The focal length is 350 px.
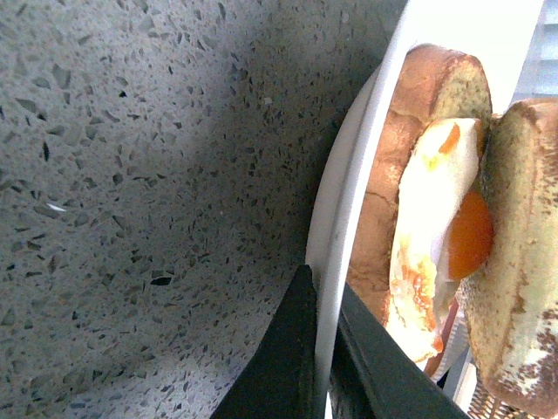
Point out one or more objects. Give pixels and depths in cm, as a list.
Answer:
- fried egg (441,223): 12.1 cm

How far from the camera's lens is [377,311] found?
124 millimetres

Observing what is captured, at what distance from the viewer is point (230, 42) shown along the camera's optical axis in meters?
0.082

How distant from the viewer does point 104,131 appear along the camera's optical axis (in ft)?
0.213

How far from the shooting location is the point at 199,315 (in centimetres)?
9.8

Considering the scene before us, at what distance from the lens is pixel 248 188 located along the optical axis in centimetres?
9.9

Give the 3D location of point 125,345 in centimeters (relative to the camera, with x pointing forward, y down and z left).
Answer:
(8.1, 3.1, 3.6)

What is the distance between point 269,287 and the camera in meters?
0.121

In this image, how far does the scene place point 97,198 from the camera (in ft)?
0.220

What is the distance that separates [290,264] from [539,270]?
0.253ft

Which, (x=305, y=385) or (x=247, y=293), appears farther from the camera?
(x=247, y=293)

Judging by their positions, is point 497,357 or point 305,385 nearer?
point 305,385

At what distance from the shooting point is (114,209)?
0.231ft

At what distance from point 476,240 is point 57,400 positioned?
0.448ft

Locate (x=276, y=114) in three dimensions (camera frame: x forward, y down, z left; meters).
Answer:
(0.100, -0.029, 0.001)

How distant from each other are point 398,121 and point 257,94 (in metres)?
0.053

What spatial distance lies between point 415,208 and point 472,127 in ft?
0.132
